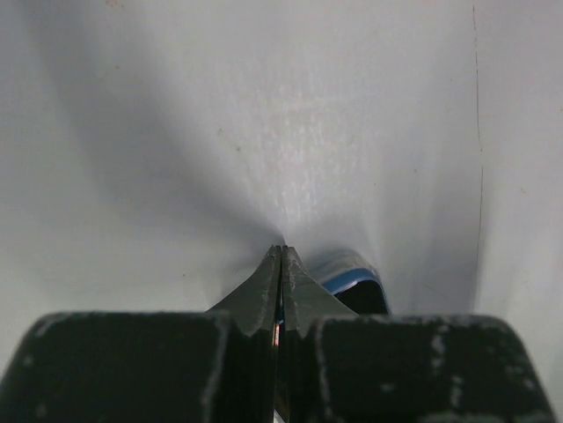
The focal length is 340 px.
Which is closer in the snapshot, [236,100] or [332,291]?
[236,100]

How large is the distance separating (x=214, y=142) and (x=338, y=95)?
5.0 centimetres

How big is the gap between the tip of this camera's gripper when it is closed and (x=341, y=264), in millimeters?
33

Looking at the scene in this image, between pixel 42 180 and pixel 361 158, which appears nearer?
pixel 42 180

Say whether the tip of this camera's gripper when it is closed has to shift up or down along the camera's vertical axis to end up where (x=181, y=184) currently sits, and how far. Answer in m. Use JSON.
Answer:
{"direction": "up", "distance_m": 0.028}

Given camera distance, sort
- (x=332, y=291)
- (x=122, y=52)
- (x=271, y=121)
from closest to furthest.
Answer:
(x=122, y=52) < (x=271, y=121) < (x=332, y=291)

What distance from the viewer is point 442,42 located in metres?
0.135

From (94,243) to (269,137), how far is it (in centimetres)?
7.5

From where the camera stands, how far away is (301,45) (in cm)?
12.0

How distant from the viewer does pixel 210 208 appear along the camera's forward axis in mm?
133

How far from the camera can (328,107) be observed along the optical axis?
13.2 cm

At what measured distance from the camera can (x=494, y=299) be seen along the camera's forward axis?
20.6cm

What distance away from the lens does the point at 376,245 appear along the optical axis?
16.4 cm

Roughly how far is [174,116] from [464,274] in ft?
0.560

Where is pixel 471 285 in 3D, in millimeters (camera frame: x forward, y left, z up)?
(195, -110, -43)

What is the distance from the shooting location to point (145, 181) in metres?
0.122

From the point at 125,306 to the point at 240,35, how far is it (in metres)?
0.111

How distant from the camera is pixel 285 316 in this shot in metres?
0.076

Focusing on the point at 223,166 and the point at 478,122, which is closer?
the point at 223,166

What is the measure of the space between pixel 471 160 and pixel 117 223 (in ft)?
0.515

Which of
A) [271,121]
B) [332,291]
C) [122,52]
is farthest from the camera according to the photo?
[332,291]

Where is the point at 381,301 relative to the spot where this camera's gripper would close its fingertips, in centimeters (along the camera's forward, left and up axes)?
(1.8, -5.1, -2.7)

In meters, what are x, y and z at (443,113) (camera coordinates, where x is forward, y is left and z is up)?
(0.147, -0.071, 0.042)

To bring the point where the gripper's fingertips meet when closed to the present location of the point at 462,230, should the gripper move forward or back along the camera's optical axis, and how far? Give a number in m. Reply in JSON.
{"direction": "forward", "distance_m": 0.027}

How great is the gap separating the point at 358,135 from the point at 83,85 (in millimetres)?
99

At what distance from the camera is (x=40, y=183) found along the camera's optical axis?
0.113 meters

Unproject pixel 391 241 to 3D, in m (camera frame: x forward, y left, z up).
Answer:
(0.166, -0.054, -0.014)
